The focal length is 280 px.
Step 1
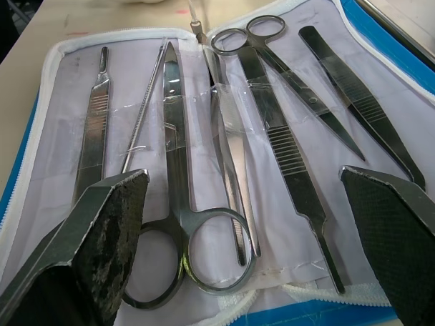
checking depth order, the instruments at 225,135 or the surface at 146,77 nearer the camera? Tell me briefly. The instruments at 225,135 is nearer.
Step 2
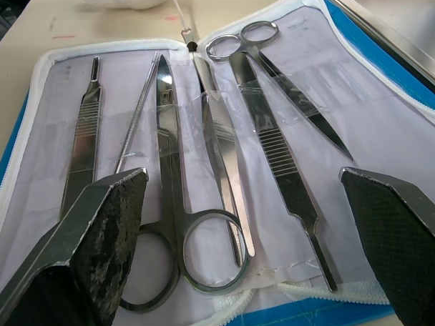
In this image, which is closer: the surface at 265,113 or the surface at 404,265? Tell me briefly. The surface at 404,265 is closer.
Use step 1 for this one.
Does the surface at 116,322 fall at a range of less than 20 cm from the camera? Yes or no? Yes
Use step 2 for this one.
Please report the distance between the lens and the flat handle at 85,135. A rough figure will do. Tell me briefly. Roughly 11 cm from the viewpoint.
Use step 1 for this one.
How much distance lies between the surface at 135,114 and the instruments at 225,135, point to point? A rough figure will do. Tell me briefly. Estimated: 4 cm.
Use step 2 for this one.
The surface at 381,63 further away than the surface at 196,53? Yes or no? No
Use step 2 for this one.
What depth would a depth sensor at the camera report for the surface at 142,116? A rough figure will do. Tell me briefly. Depth: 12 cm.
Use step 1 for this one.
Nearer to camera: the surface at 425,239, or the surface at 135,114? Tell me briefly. The surface at 425,239, it seems.
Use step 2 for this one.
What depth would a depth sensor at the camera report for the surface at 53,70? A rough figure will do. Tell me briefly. Roughly 14 cm.
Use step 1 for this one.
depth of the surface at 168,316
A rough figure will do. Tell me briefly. 8 cm, roughly.
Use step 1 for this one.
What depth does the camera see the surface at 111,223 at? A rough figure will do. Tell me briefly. The depth is 7 cm.
